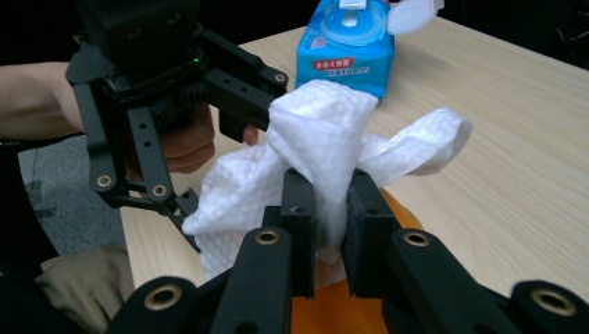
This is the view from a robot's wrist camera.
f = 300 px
[INFO] the surface at (270, 249) camera depth: 6.3cm
[INFO] the surface at (336, 52) depth: 35.4cm
[INFO] the surface at (418, 64) depth from viewpoint: 44.9cm
[INFO] the surface at (432, 153) distance to camera: 9.5cm
[INFO] depth of the surface at (164, 267): 24.3cm
[INFO] estimated 3D distance, the surface at (270, 249) to the surface at (418, 64): 46.3cm
